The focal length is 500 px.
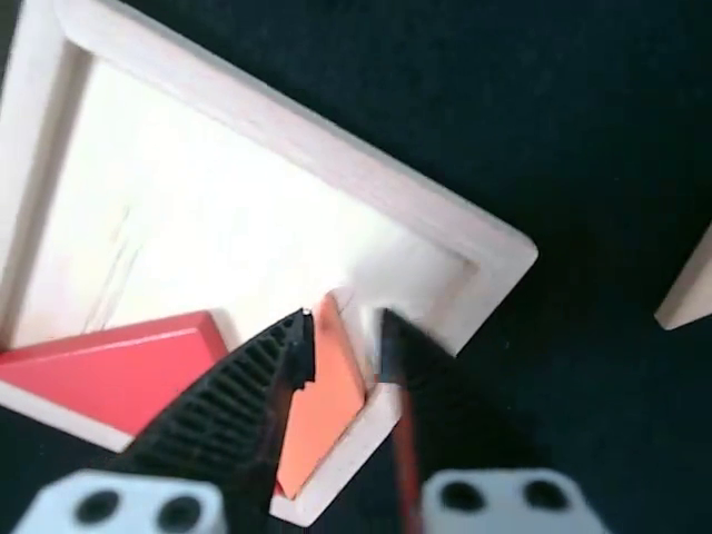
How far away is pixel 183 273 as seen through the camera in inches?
5.36

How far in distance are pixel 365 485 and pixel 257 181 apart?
11.1 centimetres

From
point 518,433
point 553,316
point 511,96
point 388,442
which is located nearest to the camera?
point 518,433

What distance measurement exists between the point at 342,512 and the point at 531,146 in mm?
139

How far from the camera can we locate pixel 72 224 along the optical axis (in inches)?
5.12

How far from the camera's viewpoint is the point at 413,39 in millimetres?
107

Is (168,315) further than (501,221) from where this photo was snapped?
Yes

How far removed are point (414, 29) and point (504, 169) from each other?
38mm

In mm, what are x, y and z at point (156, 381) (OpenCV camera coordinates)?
(-56, 35, 147)

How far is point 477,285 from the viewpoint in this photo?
5.15 inches

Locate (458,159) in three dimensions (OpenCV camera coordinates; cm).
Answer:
(2.6, -2.3, 11.8)

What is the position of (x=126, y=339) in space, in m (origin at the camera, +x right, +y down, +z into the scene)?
(-0.062, 0.023, 0.141)

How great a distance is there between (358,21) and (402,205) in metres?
0.041

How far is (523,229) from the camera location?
125mm

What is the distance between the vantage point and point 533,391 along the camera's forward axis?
149mm

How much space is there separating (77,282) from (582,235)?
133mm

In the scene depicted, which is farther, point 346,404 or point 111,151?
point 346,404

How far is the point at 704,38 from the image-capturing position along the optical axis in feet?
0.341

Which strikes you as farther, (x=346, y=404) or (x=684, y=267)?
(x=346, y=404)

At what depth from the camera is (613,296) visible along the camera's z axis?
0.436 ft

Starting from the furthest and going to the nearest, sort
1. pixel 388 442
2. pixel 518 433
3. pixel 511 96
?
pixel 388 442 > pixel 511 96 > pixel 518 433

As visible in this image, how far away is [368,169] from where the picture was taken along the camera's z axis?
119 mm

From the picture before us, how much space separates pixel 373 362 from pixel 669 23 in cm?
10.6
